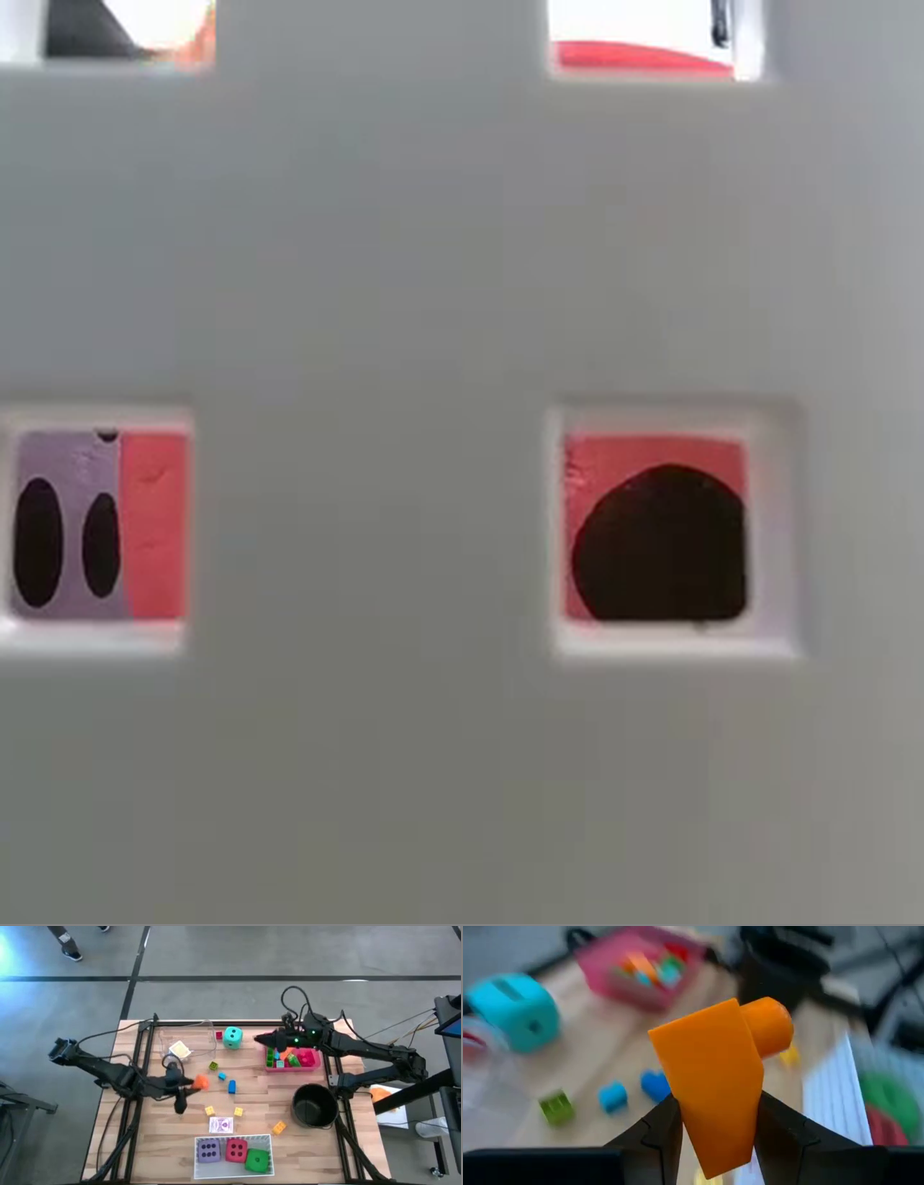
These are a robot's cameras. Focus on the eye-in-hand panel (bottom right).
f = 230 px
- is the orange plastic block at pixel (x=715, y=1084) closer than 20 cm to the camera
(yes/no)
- Yes.
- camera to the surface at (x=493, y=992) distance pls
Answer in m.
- Approximately 0.306 m.
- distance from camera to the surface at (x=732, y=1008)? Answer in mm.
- Its depth is about 89 mm.
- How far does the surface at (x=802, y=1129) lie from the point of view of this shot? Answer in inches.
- Its depth is about 2.6 in.
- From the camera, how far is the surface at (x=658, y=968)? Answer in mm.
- Roughly 506 mm from the viewpoint.
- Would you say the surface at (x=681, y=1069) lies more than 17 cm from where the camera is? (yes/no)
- No.
